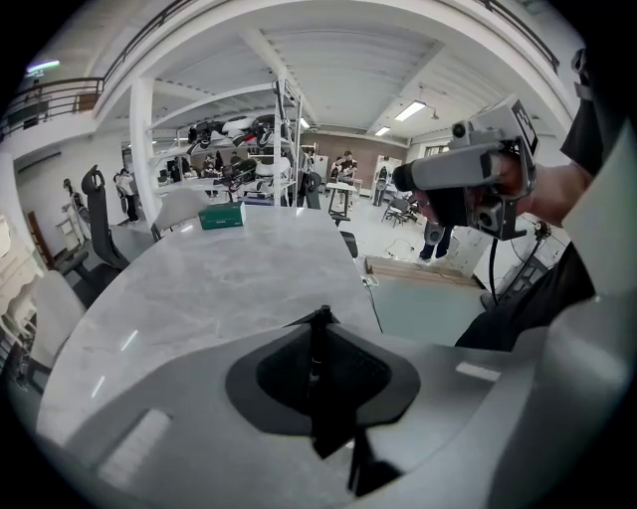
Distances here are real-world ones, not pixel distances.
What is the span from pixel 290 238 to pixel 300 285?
22.1 centimetres

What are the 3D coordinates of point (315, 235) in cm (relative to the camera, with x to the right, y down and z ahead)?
(-1.0, -6.0, 52.6)

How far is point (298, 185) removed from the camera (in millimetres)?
1760

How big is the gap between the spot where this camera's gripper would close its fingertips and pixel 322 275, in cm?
24.1

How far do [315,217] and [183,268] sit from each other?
0.541 meters

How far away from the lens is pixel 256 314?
248 mm

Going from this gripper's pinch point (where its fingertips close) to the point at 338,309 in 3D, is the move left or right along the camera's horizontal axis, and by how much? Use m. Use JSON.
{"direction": "right", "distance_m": 0.032}

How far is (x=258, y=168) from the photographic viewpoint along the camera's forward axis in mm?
1242

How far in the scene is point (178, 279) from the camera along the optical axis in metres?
0.286

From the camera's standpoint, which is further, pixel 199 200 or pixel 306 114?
pixel 306 114

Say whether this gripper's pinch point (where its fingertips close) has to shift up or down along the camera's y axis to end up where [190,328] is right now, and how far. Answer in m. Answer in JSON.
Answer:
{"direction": "down", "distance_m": 0.083}

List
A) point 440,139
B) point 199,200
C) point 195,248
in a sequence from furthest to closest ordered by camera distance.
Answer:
point 440,139 → point 199,200 → point 195,248

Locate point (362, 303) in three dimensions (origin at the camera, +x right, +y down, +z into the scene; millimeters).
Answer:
(91, 104, 286)

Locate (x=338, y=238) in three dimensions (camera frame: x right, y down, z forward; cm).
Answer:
(7.5, -4.9, 52.6)

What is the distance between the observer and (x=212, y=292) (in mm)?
274

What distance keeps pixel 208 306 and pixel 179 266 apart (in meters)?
0.192

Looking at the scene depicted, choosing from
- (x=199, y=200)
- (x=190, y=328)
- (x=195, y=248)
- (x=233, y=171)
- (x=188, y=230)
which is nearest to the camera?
(x=190, y=328)

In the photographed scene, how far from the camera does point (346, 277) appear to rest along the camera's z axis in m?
0.350

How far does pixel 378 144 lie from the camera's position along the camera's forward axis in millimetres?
4537

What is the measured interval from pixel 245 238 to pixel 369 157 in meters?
5.820

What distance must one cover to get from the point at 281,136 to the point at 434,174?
1403 mm

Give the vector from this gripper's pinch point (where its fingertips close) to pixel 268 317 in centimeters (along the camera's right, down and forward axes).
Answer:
(-9.5, 6.3, 13.6)

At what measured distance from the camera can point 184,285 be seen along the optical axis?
0.906 feet

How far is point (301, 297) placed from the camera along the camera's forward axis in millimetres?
291

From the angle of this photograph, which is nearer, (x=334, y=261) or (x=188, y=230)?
(x=334, y=261)

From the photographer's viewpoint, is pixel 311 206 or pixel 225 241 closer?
pixel 225 241

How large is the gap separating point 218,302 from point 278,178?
1199 millimetres
